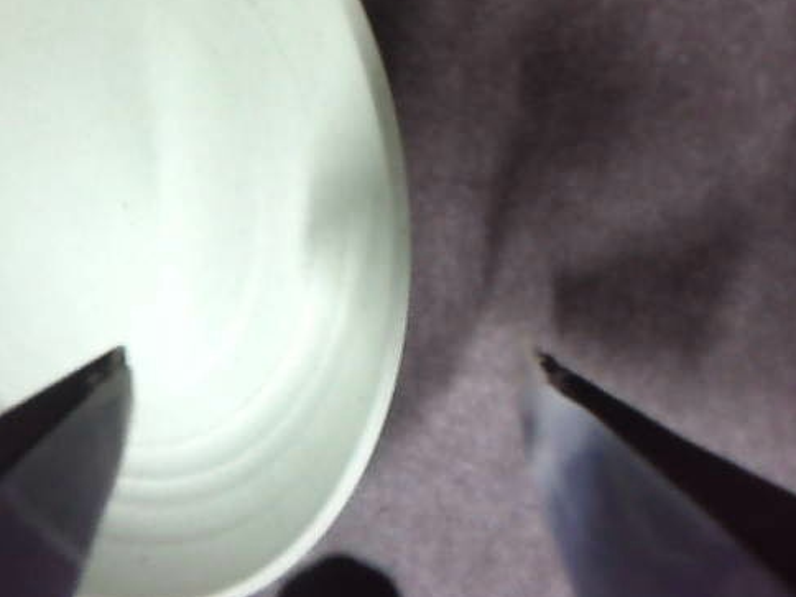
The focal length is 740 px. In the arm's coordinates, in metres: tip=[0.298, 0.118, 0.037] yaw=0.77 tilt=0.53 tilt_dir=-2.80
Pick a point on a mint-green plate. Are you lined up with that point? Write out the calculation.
Mint-green plate: pixel (86, 127)
Where the gripper would land: (355, 347)
Gap right in the image ≈ -0.072 m
Gap up in the image ≈ 0.041 m
Image right, in the arm's axes = (cos(yaw), sin(yaw)) = (cos(0.77), sin(0.77)) = (0.718, 0.696)
Image up, in the arm's axes = (-sin(yaw), cos(yaw)) = (-0.696, 0.718)
Move = gap right × image right + gap up × image up = -0.072 × (0.718, 0.696) + 0.041 × (-0.696, 0.718) = (-0.080, -0.021) m
Goal = tip + move = (0.298, 0.118) + (-0.080, -0.021) = (0.218, 0.097) m
Length of the move = √((-0.080)² + (-0.021)²) = 0.083 m
Lined up (within 0.02 m)? 0.083 ≥ 0.02, so no
